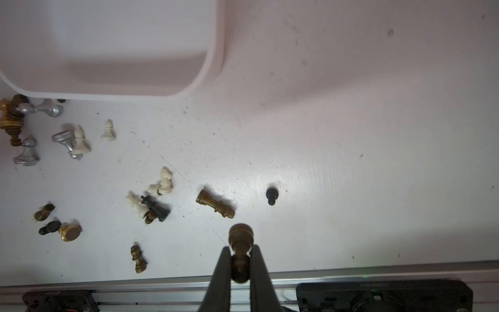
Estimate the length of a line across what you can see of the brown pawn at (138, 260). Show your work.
True span ~ 4.5 cm
Edge pixels: (134, 245), (142, 271)
Span in pixels = sqrt((142 - 134)**2 + (271 - 245)**2) = 27 px
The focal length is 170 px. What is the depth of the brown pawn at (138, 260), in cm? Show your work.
Depth = focal length * true span / span in pixels = 170 * 4.5 / 27 = 28.3 cm
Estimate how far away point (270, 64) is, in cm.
19.2
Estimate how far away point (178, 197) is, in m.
0.26
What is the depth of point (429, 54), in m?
0.17
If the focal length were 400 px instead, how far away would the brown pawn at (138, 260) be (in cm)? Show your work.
Depth = focal length * true span / span in pixels = 400 * 4.5 / 27 = 66.7 cm
